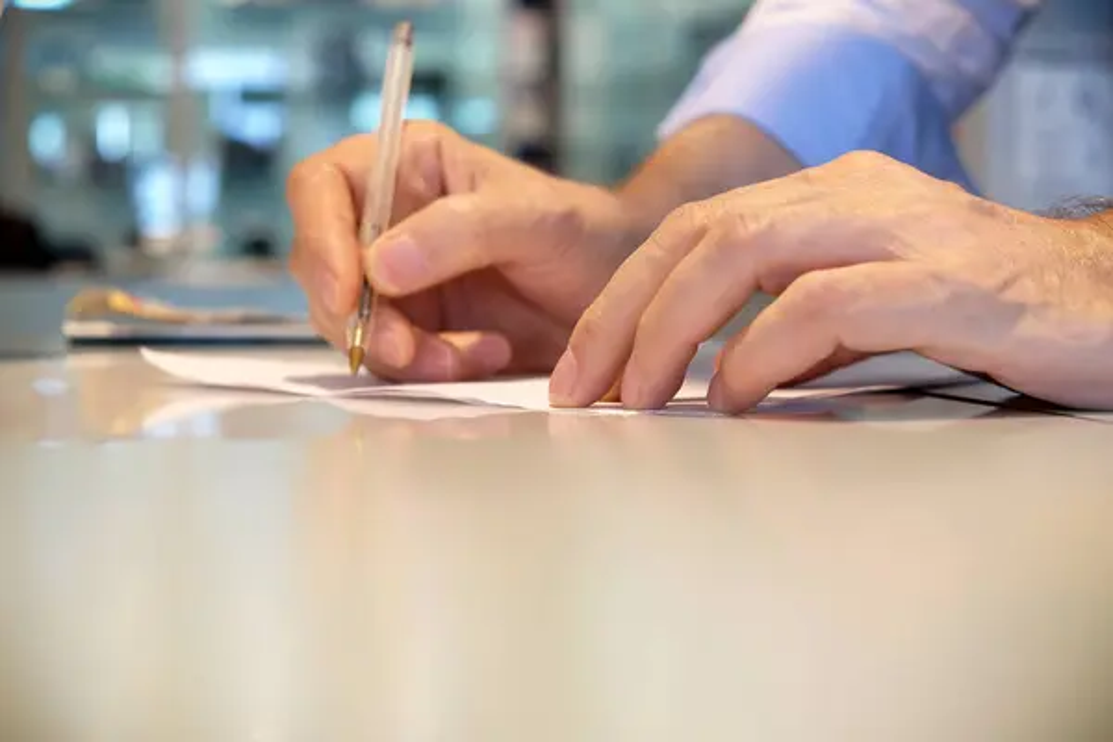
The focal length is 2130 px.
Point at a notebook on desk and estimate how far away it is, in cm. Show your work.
Position in the image: (175, 323)
Endpoints: (65, 316), (316, 332)
Apparent span = √((316 - 65)² + (332 - 316)²) = 252 px
Actual span ≈ 12.9 cm
Distance from the camera = focal length × actual span / apparent span = 2130 × 12.9 / 252 = 109.0 cm
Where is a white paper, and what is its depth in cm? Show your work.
Position in the image: (509, 388)
Endpoints: (147, 360), (965, 377)
Apparent span = √((965 - 147)² + (377 - 360)²) = 818 px
Actual span ≈ 29.6 cm
Distance from the camera = focal length × actual span / apparent span = 2130 × 29.6 / 818 = 77.1 cm
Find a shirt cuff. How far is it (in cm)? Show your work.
Position in the image: (822, 97)
Endpoints: (703, 71), (948, 127)
Apparent span = √((948 - 703)² + (127 - 71)²) = 251 px
Actual span ≈ 11.8 cm
Distance from the camera = focal length × actual span / apparent span = 2130 × 11.8 / 251 = 100.1 cm
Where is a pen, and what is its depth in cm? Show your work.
Position in the image: (383, 175)
Endpoints: (353, 371), (405, 23)
Apparent span = √((405 - 353)² + (371 - 23)²) = 352 px
Actual span ≈ 13.5 cm
Distance from the camera = focal length × actual span / apparent span = 2130 × 13.5 / 352 = 81.7 cm
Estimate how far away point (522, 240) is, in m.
0.847
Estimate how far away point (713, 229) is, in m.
0.658
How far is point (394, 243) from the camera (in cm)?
79.2
